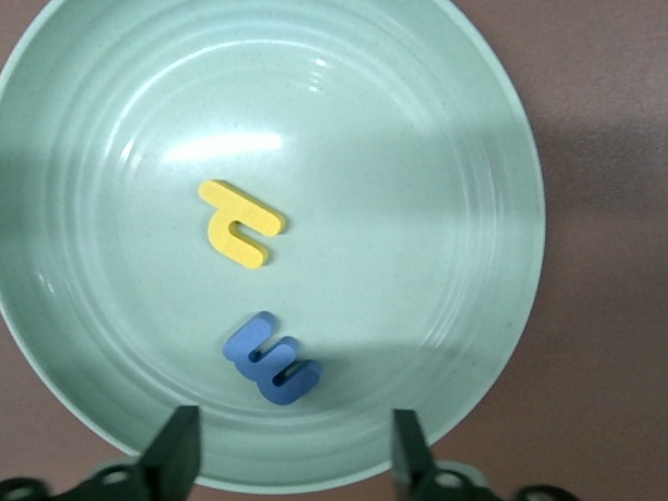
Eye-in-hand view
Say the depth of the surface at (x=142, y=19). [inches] 6.7 inches
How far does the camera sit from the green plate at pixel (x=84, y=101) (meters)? 0.179 meters
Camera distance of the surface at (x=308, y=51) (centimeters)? 17.4 centimeters
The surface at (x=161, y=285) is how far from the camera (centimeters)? 19.7 centimeters
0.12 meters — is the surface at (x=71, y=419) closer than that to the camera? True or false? false
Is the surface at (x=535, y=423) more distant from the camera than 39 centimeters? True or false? false
